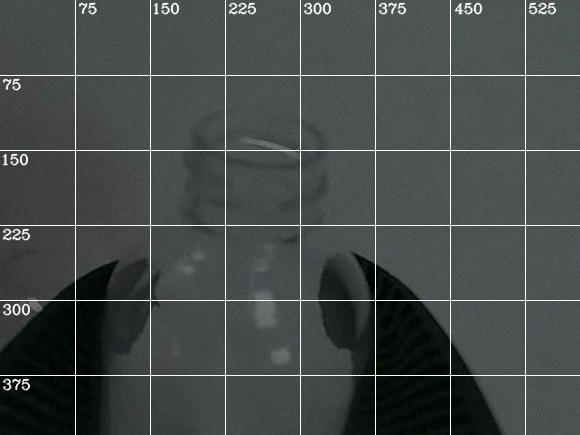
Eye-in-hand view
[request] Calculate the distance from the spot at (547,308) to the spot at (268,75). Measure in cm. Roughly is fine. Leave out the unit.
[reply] 13
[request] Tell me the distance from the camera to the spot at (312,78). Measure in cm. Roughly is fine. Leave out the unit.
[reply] 22
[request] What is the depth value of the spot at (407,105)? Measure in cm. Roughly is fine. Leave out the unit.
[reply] 23
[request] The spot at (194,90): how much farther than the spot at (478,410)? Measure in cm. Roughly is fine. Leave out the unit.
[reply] 13
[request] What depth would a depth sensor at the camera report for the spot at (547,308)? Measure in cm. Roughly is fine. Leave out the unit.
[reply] 23
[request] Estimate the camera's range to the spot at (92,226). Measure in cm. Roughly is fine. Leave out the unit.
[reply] 22
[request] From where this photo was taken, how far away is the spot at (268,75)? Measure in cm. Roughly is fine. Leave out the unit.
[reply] 22
